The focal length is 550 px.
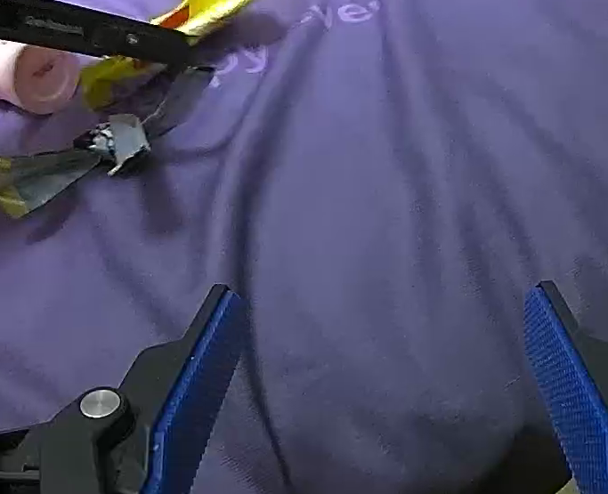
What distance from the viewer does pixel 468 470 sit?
0.157 meters

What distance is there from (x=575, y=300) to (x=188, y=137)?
0.184 metres

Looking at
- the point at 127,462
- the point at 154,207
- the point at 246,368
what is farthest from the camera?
the point at 154,207

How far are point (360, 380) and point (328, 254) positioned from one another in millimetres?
49

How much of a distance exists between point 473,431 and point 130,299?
131mm

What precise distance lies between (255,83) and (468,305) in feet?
0.532

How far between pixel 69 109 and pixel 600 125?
0.295 meters

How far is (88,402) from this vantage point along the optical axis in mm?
80

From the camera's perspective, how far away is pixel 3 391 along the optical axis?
0.626 ft

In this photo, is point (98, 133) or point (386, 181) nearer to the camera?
point (386, 181)

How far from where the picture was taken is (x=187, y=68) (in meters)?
0.298

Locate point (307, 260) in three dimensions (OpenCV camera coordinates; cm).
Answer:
(0.1, 0.5, 19.8)

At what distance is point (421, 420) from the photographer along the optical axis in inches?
6.33

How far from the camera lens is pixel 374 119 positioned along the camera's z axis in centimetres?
23.3

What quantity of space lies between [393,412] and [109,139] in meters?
0.172

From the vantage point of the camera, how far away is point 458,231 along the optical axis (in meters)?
0.189

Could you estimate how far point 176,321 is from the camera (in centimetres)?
19.3

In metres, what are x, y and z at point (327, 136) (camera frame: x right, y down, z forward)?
(0.010, -0.047, 0.233)

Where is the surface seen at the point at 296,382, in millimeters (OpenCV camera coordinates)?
(-3, 44, 174)

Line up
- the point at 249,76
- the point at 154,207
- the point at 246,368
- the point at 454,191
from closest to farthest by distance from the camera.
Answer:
the point at 246,368 → the point at 454,191 → the point at 154,207 → the point at 249,76

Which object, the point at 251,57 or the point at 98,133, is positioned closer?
the point at 98,133

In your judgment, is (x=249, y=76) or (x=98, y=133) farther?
(x=249, y=76)

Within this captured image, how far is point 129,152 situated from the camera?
0.242m
